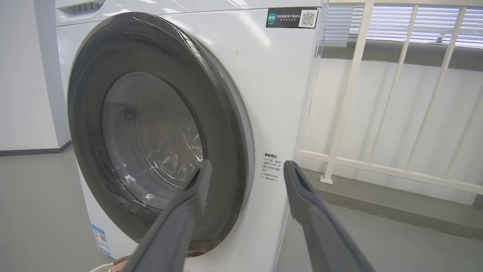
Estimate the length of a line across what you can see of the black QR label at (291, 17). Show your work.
Real size ≈ 6.6 cm
Edge pixels: (267, 17), (316, 17)
Apparent size = 316 - 267 = 49 px
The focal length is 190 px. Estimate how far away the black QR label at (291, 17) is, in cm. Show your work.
Distance from the camera = focal length * real size / apparent size = 190 * 6.6 / 49 = 25.6 cm
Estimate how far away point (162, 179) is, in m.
0.489
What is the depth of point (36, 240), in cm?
68.7
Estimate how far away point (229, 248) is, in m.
0.398
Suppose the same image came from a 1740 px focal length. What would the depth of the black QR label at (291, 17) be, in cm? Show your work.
Distance from the camera = focal length * real size / apparent size = 1740 * 6.6 / 49 = 234.4 cm
